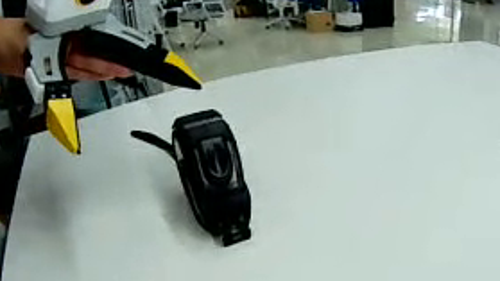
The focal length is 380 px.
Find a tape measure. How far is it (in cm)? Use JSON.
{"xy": [214, 170], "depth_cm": 28.5}
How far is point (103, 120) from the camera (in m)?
0.57
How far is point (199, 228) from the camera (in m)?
0.32
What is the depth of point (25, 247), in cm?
31.0
